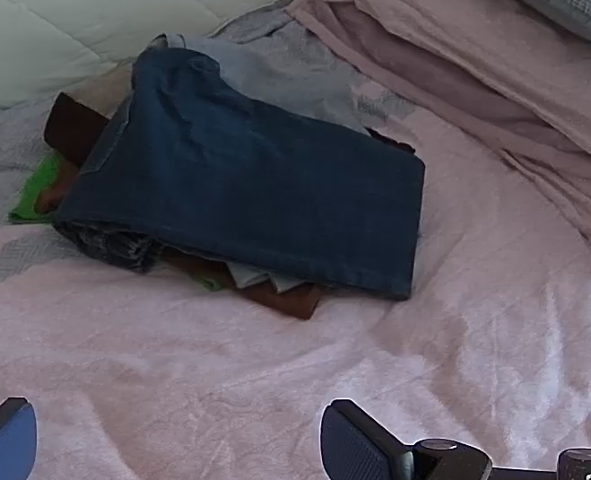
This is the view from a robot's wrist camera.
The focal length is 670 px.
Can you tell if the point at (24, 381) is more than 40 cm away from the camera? Yes
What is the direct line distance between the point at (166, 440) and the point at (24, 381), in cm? Approximately 17.1 cm
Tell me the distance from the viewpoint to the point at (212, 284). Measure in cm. Approximately 76.9 cm
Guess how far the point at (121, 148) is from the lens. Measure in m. Approximately 0.737 m
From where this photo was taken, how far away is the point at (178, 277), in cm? Approximately 77.5 cm
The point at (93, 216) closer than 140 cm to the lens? Yes
